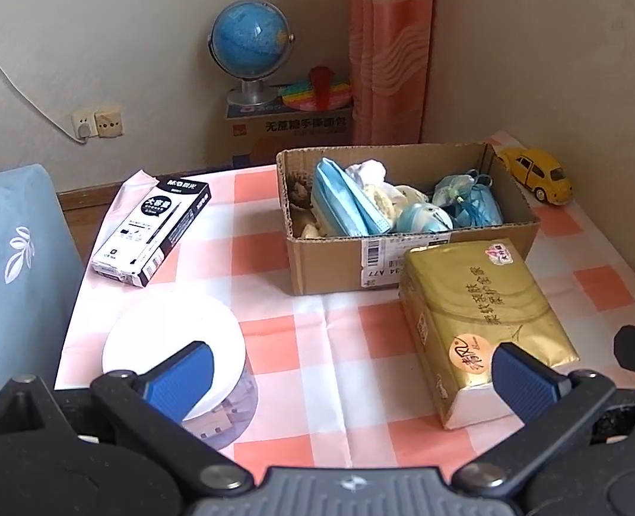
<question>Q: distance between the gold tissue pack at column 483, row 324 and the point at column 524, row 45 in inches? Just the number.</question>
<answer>19</answer>
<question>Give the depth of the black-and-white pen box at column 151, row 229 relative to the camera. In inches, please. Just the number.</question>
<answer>18</answer>
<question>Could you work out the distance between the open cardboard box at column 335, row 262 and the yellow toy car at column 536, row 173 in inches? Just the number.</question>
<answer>12</answer>
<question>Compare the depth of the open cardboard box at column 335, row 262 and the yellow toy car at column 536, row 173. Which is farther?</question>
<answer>yellow toy car</answer>
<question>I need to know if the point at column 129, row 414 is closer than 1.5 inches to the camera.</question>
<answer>Nope.</answer>
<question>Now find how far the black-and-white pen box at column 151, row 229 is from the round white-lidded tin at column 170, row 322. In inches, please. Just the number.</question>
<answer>7</answer>
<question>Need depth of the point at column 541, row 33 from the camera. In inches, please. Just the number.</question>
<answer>19</answer>
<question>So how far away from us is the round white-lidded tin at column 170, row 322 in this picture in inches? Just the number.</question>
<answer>12</answer>
